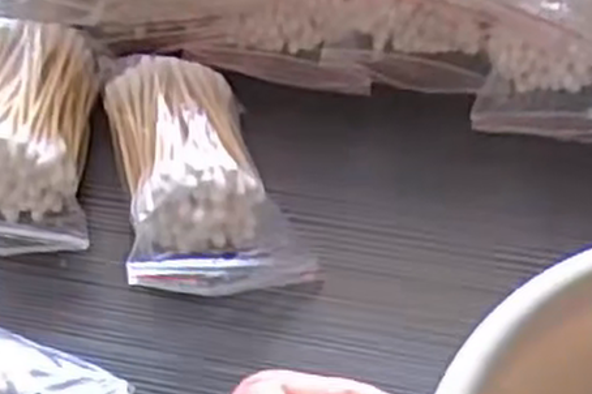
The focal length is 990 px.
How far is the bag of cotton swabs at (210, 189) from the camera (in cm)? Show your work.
Edge pixels: (198, 63), (198, 295)
Real size ~ 8.8 cm
Size in pixels = 295 - 63 = 232 px
Depth = focal length * real size / size in pixels = 990 * 8.8 / 232 = 37.6 cm
